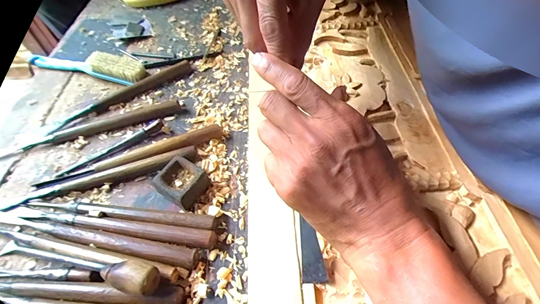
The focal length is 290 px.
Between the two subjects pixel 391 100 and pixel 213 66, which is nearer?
pixel 391 100

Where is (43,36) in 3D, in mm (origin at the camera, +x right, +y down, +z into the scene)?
(-757, -386, 983)

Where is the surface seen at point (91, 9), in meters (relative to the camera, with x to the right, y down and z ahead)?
(-0.365, -0.292, 0.601)

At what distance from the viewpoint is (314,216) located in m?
0.21

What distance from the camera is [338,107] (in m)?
0.20

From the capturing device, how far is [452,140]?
29.4 cm

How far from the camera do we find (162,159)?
0.36 meters

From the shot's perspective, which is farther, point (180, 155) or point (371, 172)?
point (180, 155)

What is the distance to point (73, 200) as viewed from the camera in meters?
0.34

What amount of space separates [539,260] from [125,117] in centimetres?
47.2

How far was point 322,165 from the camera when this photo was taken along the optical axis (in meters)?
0.20

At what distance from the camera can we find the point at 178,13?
0.62m

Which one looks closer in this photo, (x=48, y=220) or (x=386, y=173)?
(x=386, y=173)

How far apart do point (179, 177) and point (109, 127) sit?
0.15 meters

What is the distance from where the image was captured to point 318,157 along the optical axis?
0.20 m

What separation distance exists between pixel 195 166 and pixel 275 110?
158 millimetres

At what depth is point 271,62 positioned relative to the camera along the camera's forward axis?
22.3cm

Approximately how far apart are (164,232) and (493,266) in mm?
292

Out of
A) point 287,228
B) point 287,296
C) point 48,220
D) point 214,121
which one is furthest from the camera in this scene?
point 214,121

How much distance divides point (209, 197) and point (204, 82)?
0.21 meters

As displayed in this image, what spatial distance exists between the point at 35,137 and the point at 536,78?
1.713 ft

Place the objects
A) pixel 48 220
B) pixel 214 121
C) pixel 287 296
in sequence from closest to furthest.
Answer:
1. pixel 287 296
2. pixel 48 220
3. pixel 214 121

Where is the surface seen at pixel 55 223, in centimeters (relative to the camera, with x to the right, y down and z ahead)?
(-23.3, 7.7, 32.0)
